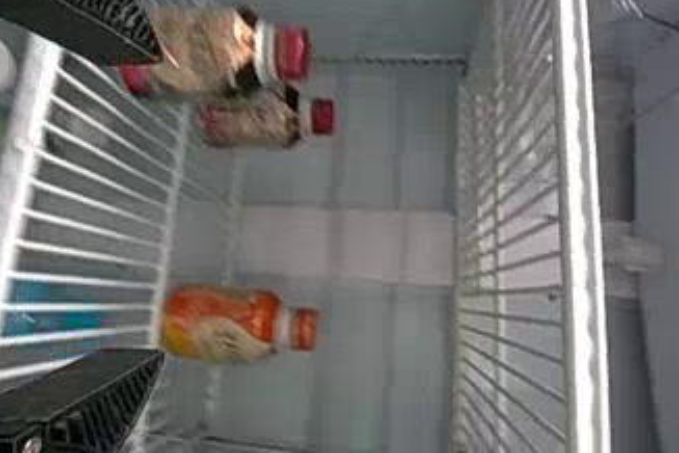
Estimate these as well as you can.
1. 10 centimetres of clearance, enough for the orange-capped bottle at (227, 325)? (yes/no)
yes
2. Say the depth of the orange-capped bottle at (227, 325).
~37.3 centimetres
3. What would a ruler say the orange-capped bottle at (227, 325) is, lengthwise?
~13.0 centimetres
